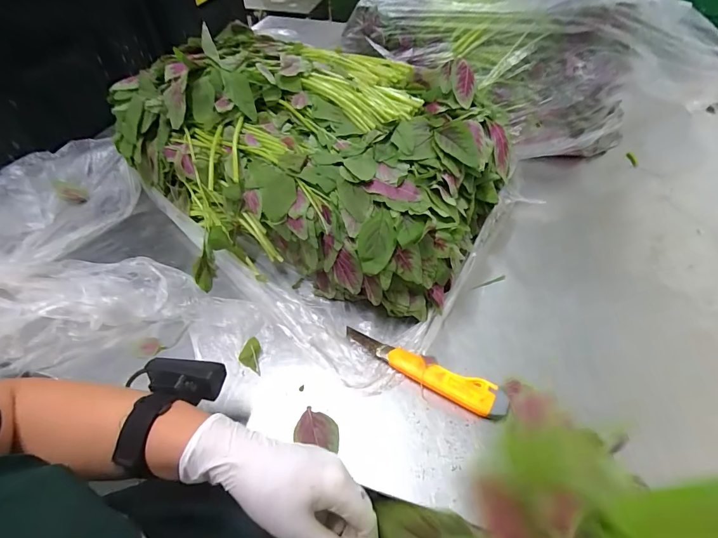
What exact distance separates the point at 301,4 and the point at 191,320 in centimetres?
248.8

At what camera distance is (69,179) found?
2.287 feet

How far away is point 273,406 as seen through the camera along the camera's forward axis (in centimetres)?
43.7

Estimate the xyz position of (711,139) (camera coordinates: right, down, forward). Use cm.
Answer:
(79.3, -29.2, 85.2)

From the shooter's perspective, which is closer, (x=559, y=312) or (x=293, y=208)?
(x=293, y=208)

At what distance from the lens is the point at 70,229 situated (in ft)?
2.05

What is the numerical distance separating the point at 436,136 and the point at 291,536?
488mm

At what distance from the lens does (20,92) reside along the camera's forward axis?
0.66 meters

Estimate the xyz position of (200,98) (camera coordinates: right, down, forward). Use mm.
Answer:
(-241, -259, 577)

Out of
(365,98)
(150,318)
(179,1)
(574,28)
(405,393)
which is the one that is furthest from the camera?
(179,1)

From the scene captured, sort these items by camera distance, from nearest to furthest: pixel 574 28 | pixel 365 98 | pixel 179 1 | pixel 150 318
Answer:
pixel 150 318 → pixel 365 98 → pixel 574 28 → pixel 179 1

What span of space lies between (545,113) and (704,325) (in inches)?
17.51

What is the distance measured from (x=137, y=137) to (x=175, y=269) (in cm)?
21.1

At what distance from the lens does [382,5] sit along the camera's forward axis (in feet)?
2.45

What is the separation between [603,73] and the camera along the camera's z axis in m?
0.72

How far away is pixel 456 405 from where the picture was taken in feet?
1.41

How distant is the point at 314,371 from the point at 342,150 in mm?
298

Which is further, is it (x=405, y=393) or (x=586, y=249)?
(x=586, y=249)

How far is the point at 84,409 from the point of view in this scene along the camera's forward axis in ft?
1.04

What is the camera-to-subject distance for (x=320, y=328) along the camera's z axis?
493 millimetres

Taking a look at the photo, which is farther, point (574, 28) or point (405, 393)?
point (574, 28)

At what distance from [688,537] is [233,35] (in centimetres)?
88.1

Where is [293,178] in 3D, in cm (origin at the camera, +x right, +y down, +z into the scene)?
(-8.4, -11.5, 48.3)
